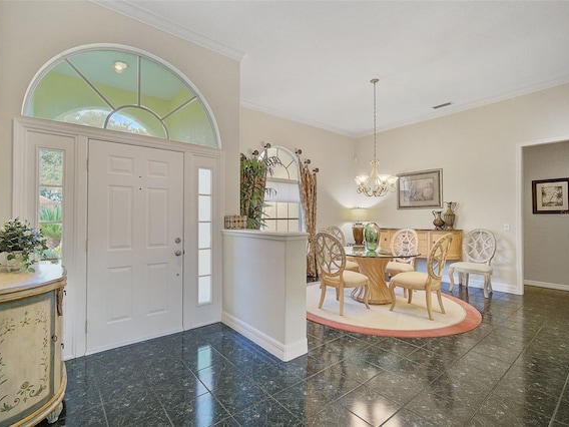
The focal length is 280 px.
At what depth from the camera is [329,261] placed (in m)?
3.84

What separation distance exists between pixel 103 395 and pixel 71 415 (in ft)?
0.74

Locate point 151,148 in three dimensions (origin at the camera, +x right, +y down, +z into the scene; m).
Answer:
(-1.43, -0.69, 2.96)

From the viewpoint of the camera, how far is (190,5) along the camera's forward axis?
9.26ft

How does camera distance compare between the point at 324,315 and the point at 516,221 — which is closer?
the point at 324,315

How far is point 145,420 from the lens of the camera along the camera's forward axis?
1783mm

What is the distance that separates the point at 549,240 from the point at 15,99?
7.89 metres

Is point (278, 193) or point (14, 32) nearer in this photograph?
point (14, 32)

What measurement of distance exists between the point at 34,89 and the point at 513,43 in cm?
525

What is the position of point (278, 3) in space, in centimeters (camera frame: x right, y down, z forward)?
(-6, -212, 283)

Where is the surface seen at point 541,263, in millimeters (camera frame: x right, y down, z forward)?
(4788, 926, 5404)

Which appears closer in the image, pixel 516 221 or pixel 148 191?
pixel 148 191

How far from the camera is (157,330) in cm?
300

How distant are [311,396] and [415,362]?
110cm

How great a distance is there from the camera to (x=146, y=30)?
9.78 feet

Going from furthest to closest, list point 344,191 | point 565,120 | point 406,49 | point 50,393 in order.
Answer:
point 344,191 > point 565,120 > point 406,49 > point 50,393

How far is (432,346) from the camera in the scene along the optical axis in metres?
2.88

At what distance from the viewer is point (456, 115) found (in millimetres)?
5637

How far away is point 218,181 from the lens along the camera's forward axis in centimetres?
345

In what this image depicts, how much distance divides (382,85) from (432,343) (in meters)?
3.82

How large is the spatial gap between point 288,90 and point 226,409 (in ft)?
14.9

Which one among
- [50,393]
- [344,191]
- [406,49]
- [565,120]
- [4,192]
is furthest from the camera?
[344,191]

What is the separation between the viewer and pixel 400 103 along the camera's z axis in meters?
5.37
